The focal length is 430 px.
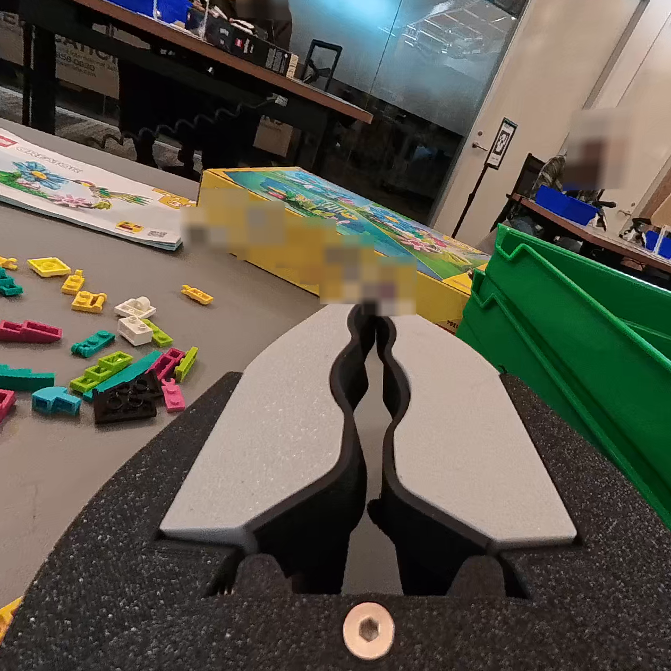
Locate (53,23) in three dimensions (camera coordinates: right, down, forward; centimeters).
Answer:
(-81.5, -91.5, 133.9)

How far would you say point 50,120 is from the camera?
1764 millimetres

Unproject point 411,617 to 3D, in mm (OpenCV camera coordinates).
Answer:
(9, 33, 50)

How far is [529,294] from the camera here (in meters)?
0.178

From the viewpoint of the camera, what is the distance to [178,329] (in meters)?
0.275

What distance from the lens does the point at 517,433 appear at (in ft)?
0.254

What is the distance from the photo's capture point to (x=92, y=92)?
135.83 inches

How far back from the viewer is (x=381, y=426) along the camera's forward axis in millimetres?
256

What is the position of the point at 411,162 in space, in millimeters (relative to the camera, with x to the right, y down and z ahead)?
(717, -1578, 3848)

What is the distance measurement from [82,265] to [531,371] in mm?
287

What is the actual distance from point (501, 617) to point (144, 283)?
0.305 meters

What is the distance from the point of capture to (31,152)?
1.373 ft

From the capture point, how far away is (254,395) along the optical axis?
90mm

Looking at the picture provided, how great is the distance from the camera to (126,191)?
425 mm
